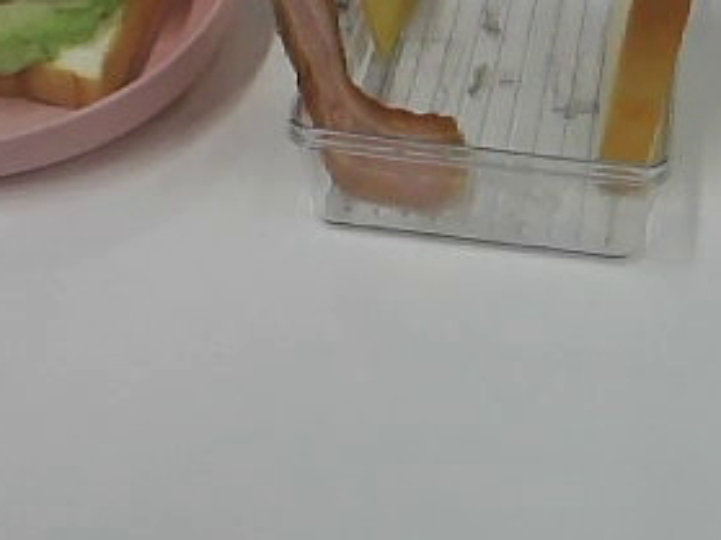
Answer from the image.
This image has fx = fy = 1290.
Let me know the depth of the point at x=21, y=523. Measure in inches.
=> It's roughly 15.8 inches from the lens.
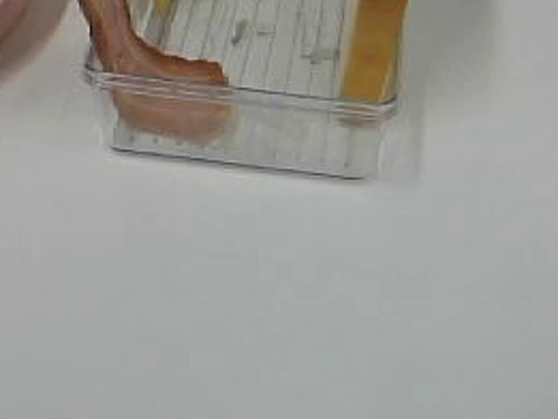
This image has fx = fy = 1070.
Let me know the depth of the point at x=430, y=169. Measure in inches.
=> It's roughly 18.6 inches from the lens.
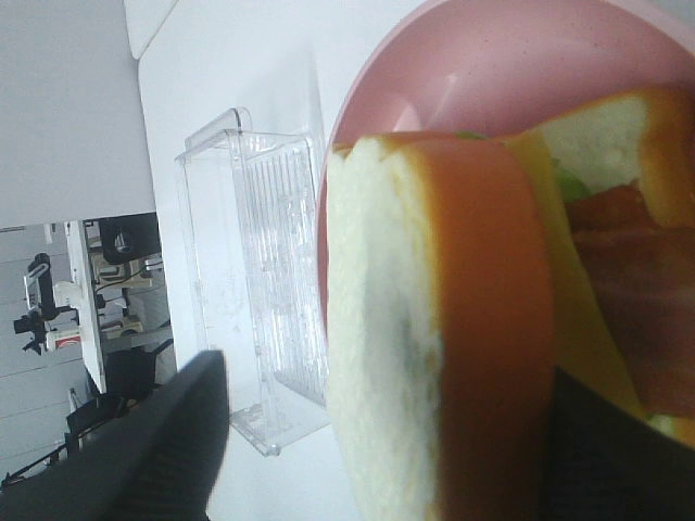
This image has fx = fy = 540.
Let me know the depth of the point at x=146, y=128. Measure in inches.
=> It's roughly 28.3 inches from the lens.
